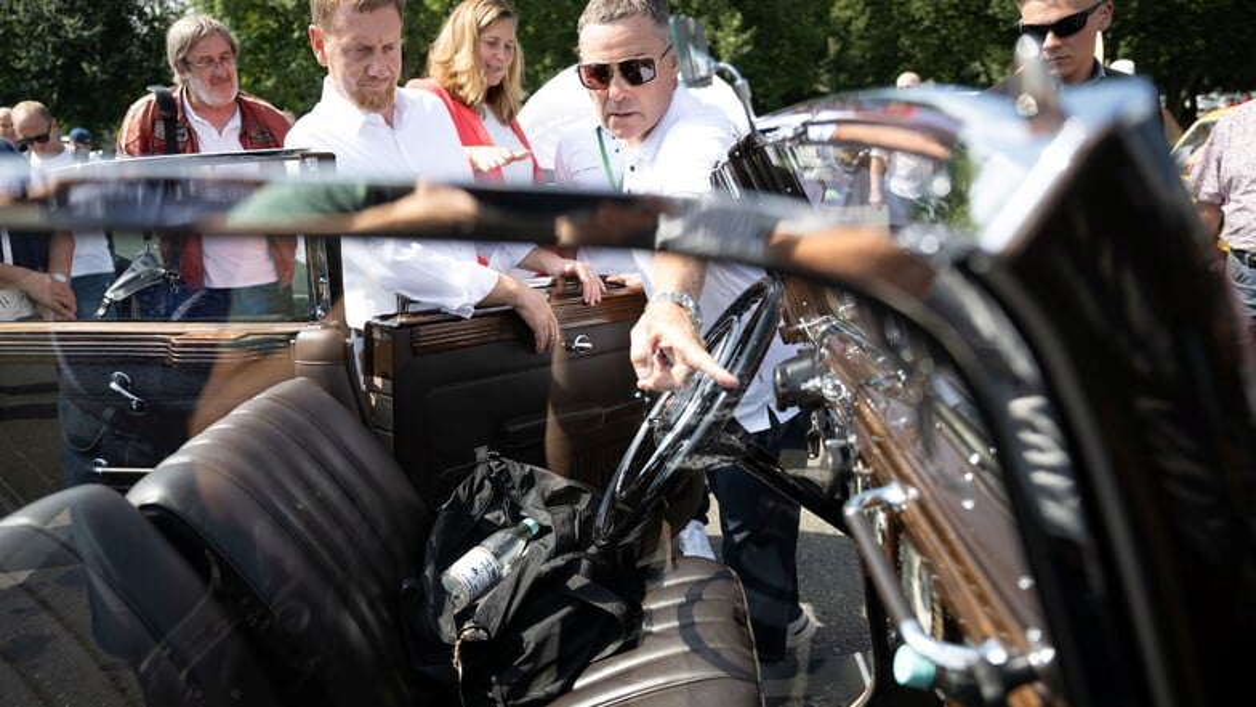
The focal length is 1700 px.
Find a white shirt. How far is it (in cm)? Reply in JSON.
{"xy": [676, 177], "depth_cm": 254.4}
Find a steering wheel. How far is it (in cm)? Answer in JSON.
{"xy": [686, 420], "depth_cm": 225.3}
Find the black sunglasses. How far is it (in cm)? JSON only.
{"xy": [625, 69], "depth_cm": 271.9}
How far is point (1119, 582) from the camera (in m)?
1.445
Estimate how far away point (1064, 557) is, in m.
1.457
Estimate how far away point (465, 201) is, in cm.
144.8
